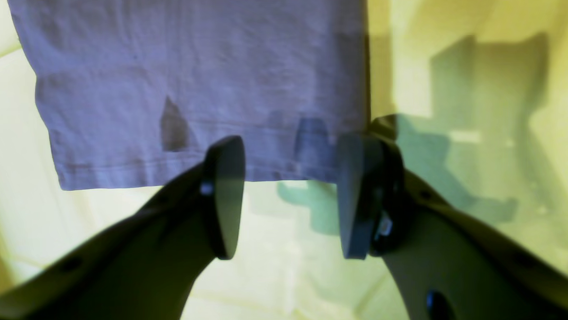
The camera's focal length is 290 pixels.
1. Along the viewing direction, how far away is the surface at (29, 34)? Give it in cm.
24.0 cm.
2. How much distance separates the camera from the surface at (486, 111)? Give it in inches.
5.3 in.
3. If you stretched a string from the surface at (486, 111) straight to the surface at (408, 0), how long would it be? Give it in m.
0.065 m.
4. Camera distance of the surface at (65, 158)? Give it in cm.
27.6 cm.
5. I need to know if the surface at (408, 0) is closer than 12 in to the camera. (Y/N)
Y.
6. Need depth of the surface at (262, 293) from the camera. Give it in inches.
9.4 in.
